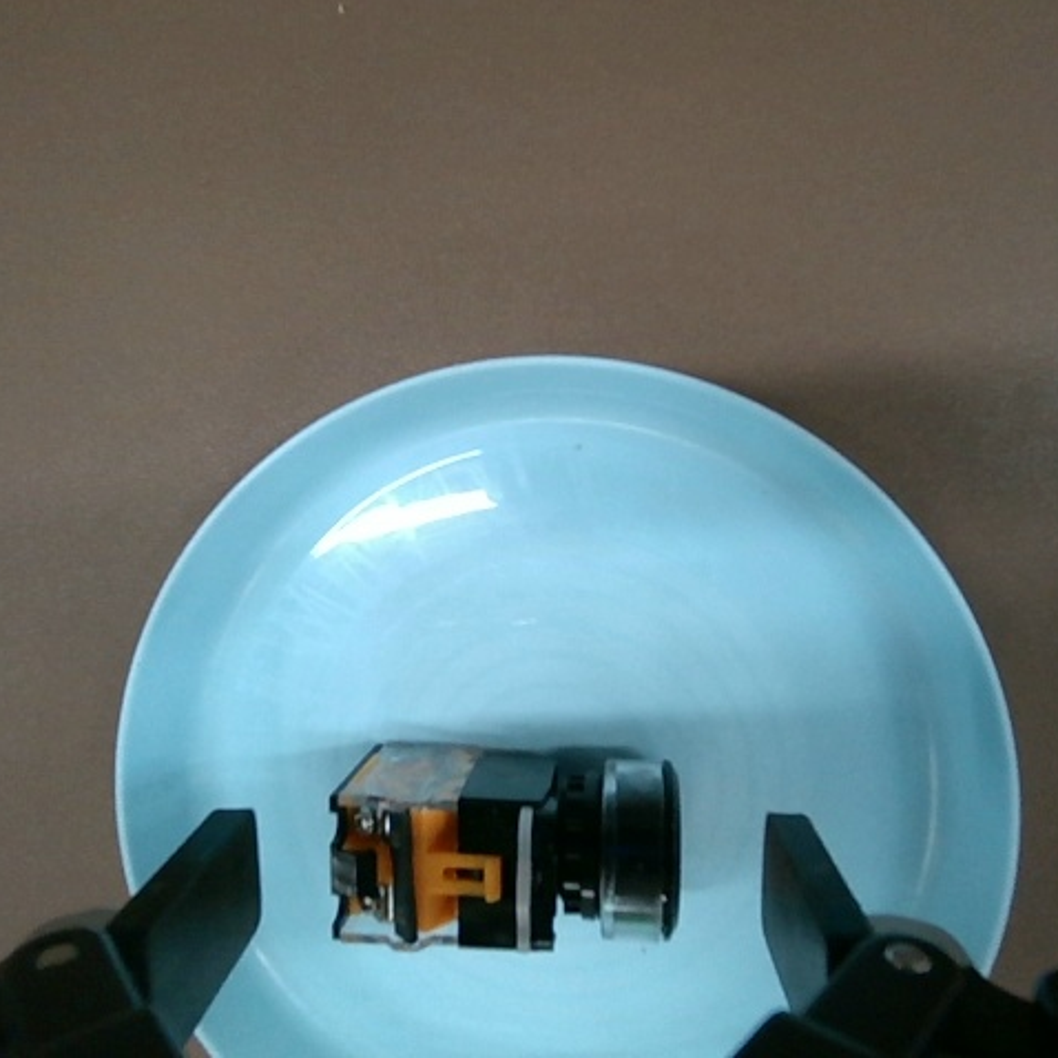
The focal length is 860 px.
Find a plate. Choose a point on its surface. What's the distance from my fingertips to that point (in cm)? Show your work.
Where the fingertips would meet: at (510, 860), depth ≈ 16.4 cm
Plate: at (525, 550), depth ≈ 18.3 cm
Ahead = object depth - fingertip depth = 18.3 - 16.4 = 1.9 cm
Right of the fingertips ≈ 0.2 cm
Down from the fingertips ≈ -5.9 cm
Straight-line distance = √(ahead² + right² + down²) = √(1.9² + 0.2² + (-5.9)²) = 6.2 cm
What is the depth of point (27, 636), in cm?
20.2
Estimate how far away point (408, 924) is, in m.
0.160
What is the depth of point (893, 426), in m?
0.181
